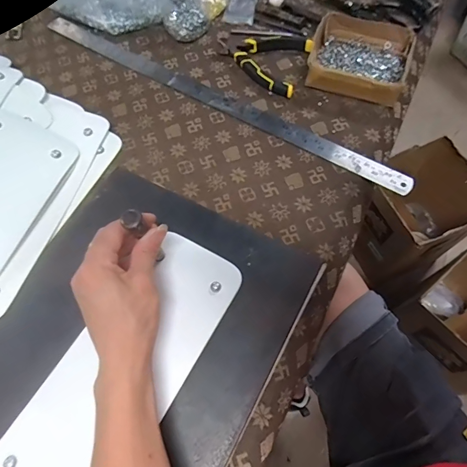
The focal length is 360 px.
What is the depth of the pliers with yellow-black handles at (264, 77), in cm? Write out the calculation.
Opposite edges: (218, 41), (312, 41)
True size ≈ 14.6 cm
Size in pixels = 312 - 218 = 94 px
Distance = focal length × true size / size in pixels = 360 × 14.6 / 94 = 55.9 cm
